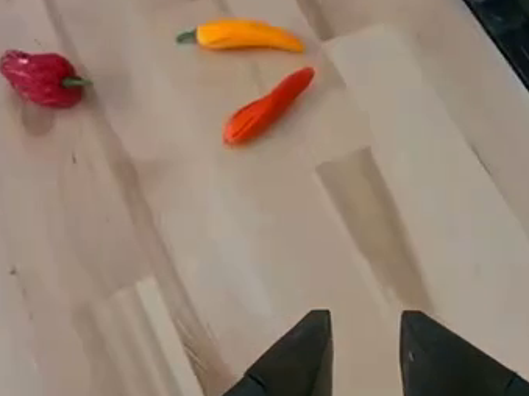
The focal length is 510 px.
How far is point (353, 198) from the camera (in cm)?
25.6
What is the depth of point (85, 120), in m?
0.260
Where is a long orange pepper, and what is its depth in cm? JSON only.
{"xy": [261, 113], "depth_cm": 25.7}
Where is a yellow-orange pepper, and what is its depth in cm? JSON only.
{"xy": [230, 33], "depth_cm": 27.1}
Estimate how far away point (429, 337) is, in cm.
9.0
